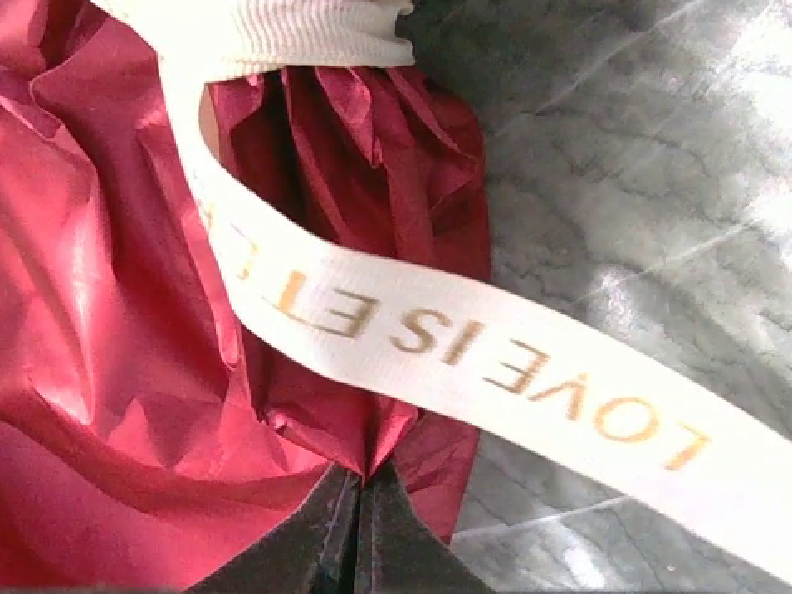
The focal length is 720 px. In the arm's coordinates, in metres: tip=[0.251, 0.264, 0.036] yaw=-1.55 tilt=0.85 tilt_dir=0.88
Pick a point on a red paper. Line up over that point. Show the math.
Red paper: pixel (24, 425)
Where the gripper would land: (439, 433)
Offset right in the image ≈ -0.065 m
Offset up in the image ≈ 0.004 m
Image right, in the arm's axes = (cos(yaw), sin(yaw)) = (cos(-1.55), sin(-1.55)) = (0.021, -1.000)
Image up, in the arm's axes = (-sin(yaw), cos(yaw)) = (1.000, 0.021)
Move = offset right × image right + offset up × image up = -0.065 × (0.021, -1.000) + 0.004 × (1.000, 0.021) = (0.003, 0.065) m
Goal = tip + move = (0.251, 0.264) + (0.003, 0.065) = (0.254, 0.329) m
Length of the move = √(0.003² + 0.065²) = 0.065 m
Lined up to begin with (within 0.02 m)? 0.065 ≥ 0.02, so no
